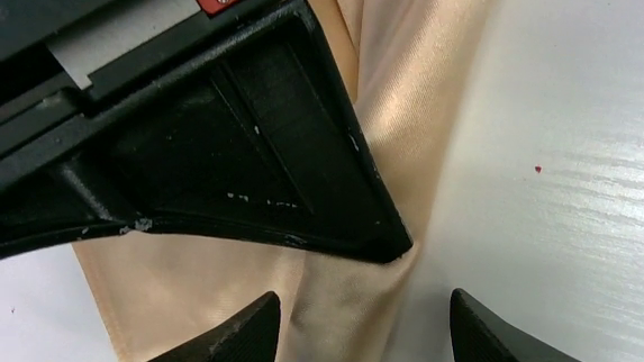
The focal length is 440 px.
[request] What depth does the camera see the cloth near (402, 37) at? [inches]
[reply] approximately 6.5 inches
[request] which way to nudge the arm for the cloth near (402, 37), left or right
[reply] right
